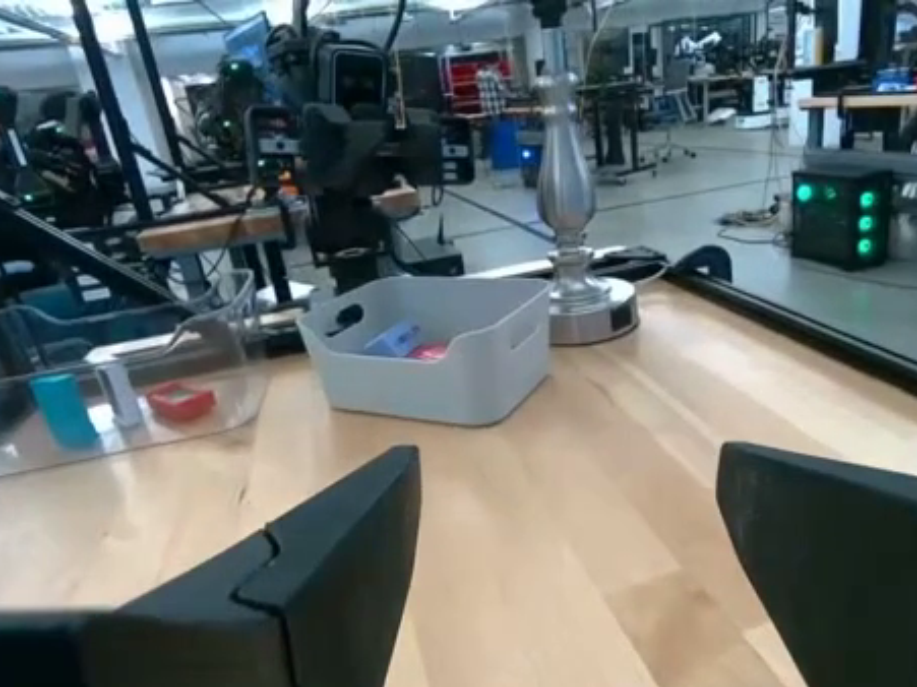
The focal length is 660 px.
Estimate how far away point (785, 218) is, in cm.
390.0
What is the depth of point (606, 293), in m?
0.670
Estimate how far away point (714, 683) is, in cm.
27.7
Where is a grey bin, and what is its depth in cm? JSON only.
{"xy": [458, 387], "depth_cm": 50.6}
